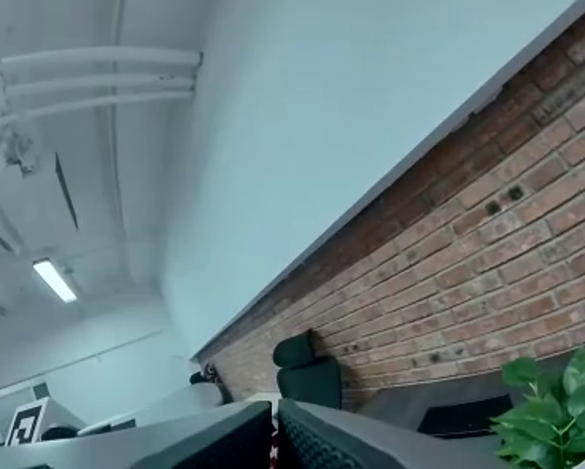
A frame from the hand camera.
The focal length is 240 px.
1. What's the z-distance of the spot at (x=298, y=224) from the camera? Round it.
about 0.91 metres
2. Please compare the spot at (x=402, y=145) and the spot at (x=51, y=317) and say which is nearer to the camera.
the spot at (x=402, y=145)
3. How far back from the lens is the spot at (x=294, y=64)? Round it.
about 0.79 metres
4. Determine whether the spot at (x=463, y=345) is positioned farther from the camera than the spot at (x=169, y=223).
no
